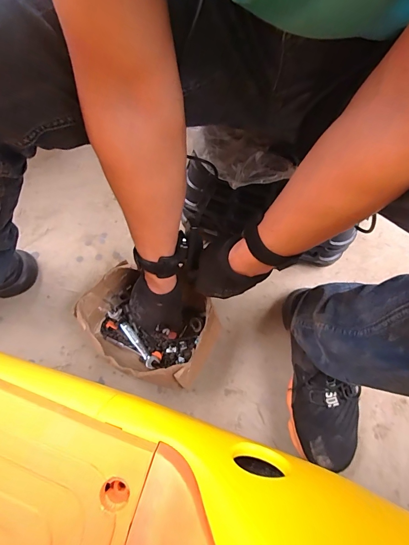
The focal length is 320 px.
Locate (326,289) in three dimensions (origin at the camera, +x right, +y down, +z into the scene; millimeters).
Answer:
(164, 22, 431)

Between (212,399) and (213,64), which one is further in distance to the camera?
(212,399)

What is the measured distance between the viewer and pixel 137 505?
219mm

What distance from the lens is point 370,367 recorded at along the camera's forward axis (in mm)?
299

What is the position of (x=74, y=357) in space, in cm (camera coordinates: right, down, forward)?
(-22.3, 14.6, 55.4)

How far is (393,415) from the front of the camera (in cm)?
50.9

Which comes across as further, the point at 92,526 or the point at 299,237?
the point at 299,237

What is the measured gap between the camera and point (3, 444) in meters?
0.237

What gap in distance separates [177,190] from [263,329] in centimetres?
31.3

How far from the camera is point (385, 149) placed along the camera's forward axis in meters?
0.201

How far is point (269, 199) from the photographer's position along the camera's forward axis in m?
0.496

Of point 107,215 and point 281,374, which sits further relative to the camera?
point 107,215

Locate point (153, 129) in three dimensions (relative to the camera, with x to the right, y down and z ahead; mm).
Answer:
(-44, -125, 281)

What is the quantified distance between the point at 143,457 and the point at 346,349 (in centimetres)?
22.2

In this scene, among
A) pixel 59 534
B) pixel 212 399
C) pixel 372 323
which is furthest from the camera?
pixel 212 399

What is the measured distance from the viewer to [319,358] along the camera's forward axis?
1.343 ft

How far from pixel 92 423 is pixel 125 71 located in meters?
0.262

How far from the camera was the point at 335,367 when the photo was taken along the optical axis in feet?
1.233

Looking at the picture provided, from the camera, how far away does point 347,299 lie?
38.5 centimetres

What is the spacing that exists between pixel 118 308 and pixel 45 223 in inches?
10.09

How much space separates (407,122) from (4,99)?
290mm

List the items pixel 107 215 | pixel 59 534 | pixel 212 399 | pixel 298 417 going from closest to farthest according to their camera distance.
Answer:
pixel 59 534 < pixel 298 417 < pixel 212 399 < pixel 107 215
